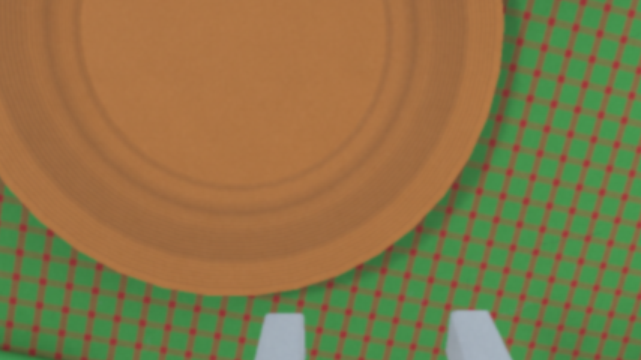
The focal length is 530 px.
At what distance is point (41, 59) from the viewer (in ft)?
0.770

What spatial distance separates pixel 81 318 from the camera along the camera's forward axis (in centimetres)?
27.1

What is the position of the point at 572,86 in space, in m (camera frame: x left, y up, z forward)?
(-0.124, 0.046, 0.257)

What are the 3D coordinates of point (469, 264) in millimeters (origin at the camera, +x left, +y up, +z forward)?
(-77, -43, 274)

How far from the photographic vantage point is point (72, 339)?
10.77 inches

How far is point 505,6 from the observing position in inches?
9.74

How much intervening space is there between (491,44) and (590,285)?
142 mm

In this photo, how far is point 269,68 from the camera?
24.5cm

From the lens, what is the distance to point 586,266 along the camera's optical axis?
0.910ft

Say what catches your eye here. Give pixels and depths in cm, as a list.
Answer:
- plate (224,66): 24.4 cm

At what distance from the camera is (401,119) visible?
24.7 cm

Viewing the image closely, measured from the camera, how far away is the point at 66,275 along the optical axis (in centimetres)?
26.6
